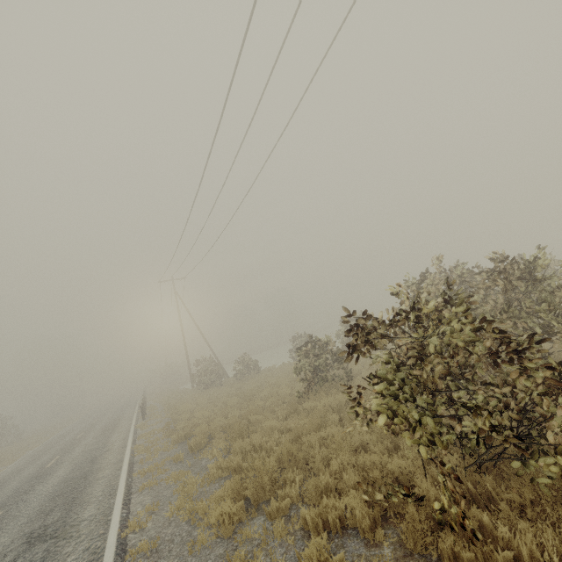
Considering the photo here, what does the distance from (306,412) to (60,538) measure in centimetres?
710

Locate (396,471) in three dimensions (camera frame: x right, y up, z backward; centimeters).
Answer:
(207, -341, -504)

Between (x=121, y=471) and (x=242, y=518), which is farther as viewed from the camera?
(x=121, y=471)

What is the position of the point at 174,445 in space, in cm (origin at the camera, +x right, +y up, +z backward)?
(-435, -671, -1145)

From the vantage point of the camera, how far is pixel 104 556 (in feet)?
17.0

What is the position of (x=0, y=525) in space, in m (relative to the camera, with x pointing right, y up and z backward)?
(-8.02, -6.99, -8.03)

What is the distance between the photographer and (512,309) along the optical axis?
618cm

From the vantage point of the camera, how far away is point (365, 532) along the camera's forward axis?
3885 millimetres

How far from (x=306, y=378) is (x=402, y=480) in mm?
6442

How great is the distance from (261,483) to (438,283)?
721 cm

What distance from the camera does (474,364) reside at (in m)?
4.32

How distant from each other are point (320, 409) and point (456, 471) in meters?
4.79

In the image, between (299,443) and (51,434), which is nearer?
(299,443)

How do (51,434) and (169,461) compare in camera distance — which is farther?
(51,434)

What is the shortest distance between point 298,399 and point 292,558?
7717 mm

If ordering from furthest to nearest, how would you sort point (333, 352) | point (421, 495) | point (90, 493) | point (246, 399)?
1. point (246, 399)
2. point (333, 352)
3. point (90, 493)
4. point (421, 495)

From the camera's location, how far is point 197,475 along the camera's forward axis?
7.85 meters

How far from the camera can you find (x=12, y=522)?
313 inches

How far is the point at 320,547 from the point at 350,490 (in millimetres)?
1444

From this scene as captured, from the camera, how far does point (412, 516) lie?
373cm

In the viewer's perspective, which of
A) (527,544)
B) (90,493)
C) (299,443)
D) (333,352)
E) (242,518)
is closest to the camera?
(527,544)

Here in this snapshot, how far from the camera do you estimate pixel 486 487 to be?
407 cm
